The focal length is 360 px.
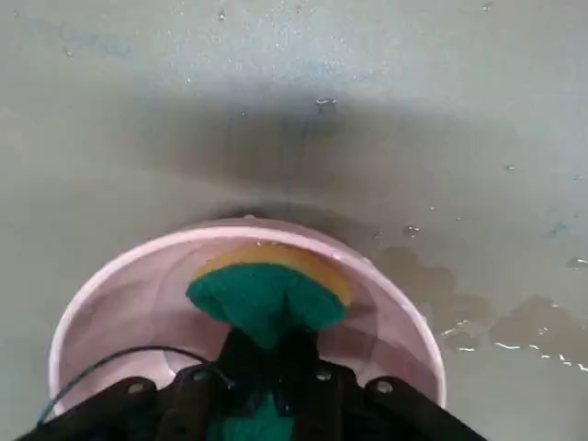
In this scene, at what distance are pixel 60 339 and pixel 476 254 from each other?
17.1 cm

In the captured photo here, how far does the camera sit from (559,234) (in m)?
0.157

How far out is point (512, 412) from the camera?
0.192 meters

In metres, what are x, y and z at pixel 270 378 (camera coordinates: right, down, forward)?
(-0.009, 0.050, 0.115)

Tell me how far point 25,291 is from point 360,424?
169mm

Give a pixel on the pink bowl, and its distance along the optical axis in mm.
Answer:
[119, 312], 145 mm

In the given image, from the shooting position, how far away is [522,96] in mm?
138

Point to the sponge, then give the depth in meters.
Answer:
[267, 298], 0.133 meters

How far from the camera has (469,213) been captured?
15.4 centimetres

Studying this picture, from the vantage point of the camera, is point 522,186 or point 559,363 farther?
point 559,363

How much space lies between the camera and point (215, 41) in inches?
5.26

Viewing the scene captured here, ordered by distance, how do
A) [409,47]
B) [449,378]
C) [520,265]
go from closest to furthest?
1. [409,47]
2. [520,265]
3. [449,378]

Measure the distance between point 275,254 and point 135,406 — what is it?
0.066 m

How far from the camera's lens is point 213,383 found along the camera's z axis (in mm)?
101

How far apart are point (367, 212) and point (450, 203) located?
0.119 feet

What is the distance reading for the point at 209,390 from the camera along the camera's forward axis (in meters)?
0.095

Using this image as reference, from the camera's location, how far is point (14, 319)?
0.581 ft

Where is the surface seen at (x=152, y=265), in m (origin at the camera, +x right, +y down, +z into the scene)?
(-0.059, 0.017, 0.147)

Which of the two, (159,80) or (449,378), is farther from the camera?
(449,378)
